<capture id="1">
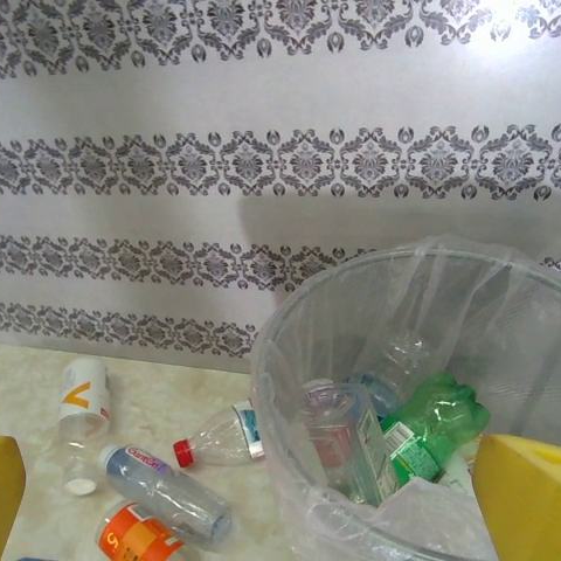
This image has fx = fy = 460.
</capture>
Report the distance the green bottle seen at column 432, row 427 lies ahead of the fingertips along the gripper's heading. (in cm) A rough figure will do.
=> 23 centimeters
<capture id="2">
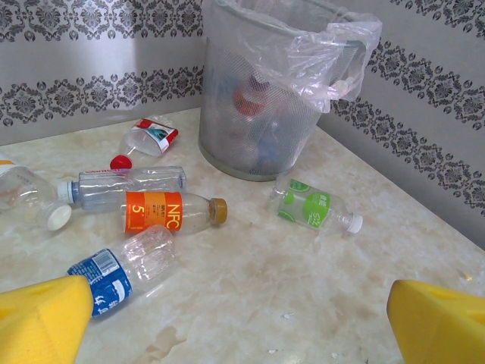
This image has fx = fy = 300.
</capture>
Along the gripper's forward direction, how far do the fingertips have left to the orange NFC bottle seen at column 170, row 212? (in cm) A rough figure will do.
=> 28 centimeters
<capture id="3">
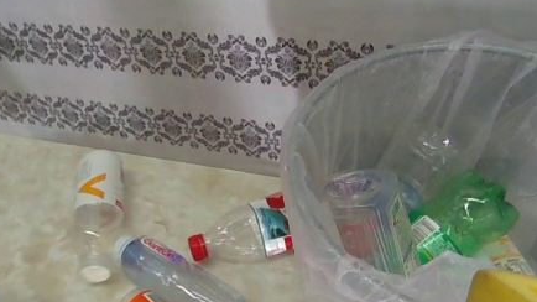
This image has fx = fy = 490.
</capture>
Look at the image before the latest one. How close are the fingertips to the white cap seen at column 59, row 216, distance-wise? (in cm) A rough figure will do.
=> 38 centimeters
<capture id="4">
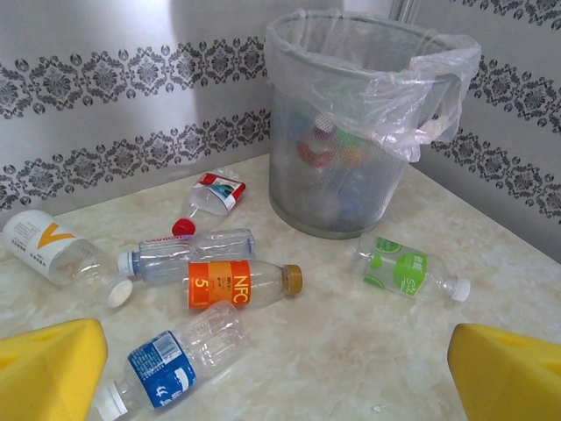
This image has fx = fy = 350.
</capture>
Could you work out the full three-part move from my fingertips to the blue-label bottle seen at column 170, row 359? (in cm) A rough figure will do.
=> Left by 10 centimeters, down by 21 centimeters, forward by 17 centimeters
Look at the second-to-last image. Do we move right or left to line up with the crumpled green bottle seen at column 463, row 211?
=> Right
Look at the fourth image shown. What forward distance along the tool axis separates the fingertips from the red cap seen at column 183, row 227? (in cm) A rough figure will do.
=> 37 centimeters
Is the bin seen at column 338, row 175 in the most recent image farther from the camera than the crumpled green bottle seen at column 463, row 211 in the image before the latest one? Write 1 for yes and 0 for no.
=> 1
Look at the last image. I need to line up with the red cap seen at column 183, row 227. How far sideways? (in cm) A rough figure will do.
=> Left by 14 centimeters
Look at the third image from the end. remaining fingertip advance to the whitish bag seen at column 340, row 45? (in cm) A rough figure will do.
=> 36 centimeters
